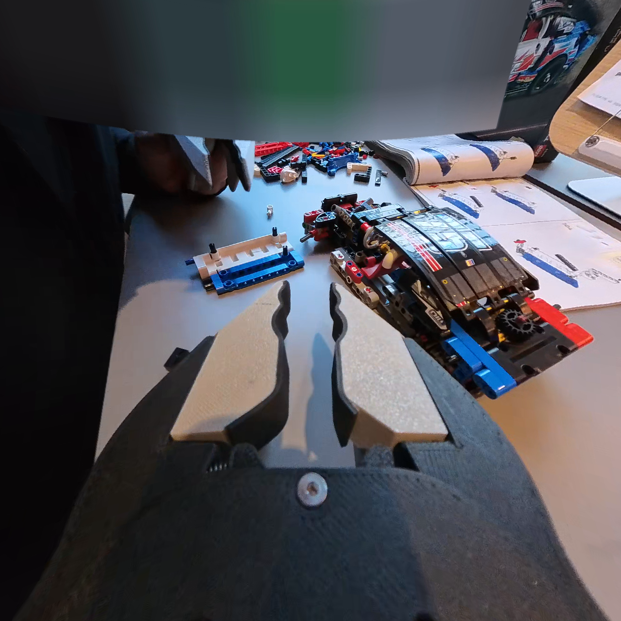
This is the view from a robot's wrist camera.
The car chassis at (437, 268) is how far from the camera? ~17.0 cm
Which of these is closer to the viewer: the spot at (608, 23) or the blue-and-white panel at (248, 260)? the blue-and-white panel at (248, 260)
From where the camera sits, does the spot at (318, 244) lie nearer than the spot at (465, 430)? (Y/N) N
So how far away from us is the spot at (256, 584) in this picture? ~3.9 cm
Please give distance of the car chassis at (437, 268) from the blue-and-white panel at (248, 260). ~17.0 cm
